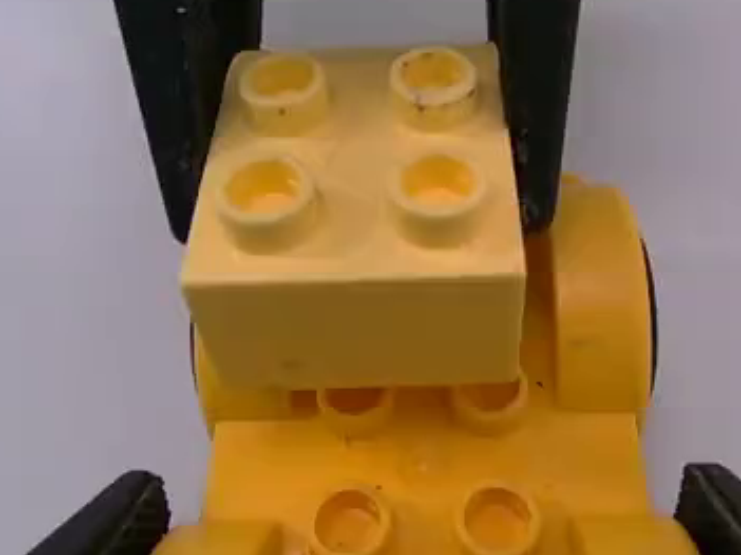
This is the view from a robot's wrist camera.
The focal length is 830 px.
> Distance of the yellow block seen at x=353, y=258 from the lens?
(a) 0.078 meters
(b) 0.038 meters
(a)
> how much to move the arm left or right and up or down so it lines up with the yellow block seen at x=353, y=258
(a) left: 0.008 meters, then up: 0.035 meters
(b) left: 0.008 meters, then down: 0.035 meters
(a)
